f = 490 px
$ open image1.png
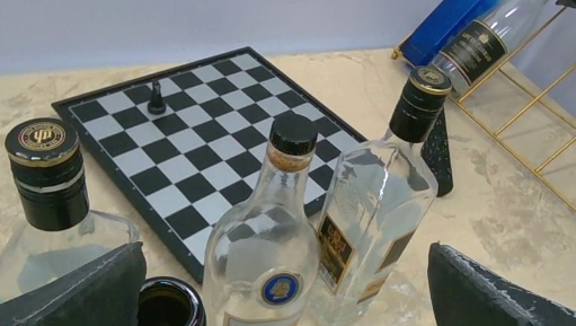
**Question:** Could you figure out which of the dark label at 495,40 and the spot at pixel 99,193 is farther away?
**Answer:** My answer is the dark label at 495,40.

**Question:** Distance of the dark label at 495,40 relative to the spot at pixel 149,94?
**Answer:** About 0.531 metres apart.

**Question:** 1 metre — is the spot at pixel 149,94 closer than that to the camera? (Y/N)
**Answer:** Y

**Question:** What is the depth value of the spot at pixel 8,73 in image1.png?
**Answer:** Roughly 0.674 metres from the viewpoint.

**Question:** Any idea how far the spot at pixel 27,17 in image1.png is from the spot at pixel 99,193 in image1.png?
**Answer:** I'd say 0.281 metres.

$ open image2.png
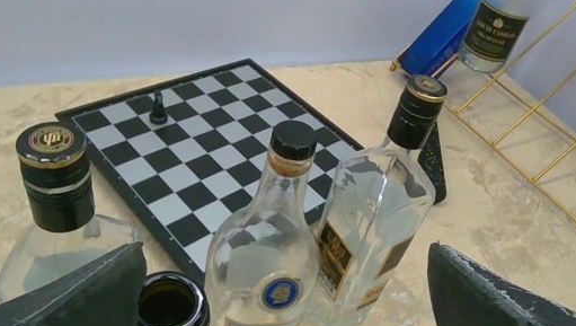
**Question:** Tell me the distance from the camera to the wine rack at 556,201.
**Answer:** It's roughly 0.694 metres from the lens.

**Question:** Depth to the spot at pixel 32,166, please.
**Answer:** About 0.217 metres from the camera.

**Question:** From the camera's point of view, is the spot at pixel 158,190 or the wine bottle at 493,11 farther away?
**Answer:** My answer is the wine bottle at 493,11.

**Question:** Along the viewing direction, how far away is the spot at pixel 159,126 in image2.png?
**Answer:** The depth is 0.639 metres.

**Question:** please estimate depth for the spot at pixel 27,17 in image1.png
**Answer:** The spot at pixel 27,17 in image1.png sits about 0.654 metres away.

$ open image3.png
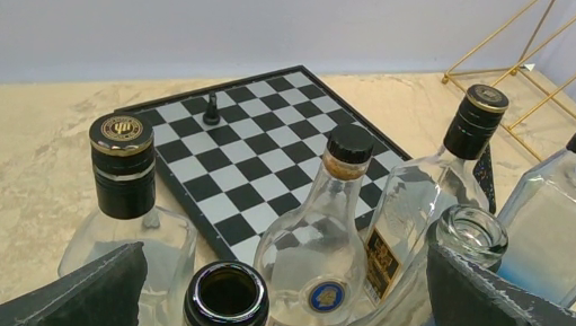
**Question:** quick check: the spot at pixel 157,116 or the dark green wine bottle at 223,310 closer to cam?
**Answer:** The dark green wine bottle at 223,310, it seems.

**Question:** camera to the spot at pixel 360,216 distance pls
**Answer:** Its depth is about 0.576 metres.

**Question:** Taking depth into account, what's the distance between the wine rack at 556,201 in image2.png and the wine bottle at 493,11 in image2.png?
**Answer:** Best guess: 0.292 metres.

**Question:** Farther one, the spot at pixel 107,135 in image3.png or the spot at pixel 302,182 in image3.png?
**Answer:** The spot at pixel 302,182 in image3.png, by depth.

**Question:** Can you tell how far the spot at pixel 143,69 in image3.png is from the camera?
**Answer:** I'd estimate 0.749 metres.

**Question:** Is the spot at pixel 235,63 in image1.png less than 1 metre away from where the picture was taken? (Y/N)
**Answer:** Y

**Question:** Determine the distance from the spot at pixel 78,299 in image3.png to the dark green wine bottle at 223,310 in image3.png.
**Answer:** Close to 0.075 metres.

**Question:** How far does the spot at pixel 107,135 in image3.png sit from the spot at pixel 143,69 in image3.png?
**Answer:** Best guess: 0.555 metres.

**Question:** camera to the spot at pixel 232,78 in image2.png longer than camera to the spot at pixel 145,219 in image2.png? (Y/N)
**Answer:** Y

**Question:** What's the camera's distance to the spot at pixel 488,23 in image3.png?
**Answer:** The spot at pixel 488,23 in image3.png sits about 0.887 metres away.

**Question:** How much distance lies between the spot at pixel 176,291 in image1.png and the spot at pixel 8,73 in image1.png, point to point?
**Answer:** roughly 0.636 metres

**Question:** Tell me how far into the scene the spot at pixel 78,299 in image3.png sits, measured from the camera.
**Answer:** It's roughly 0.098 metres from the lens.

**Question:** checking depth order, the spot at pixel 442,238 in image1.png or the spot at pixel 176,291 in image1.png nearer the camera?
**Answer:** The spot at pixel 176,291 in image1.png is nearer the lens.

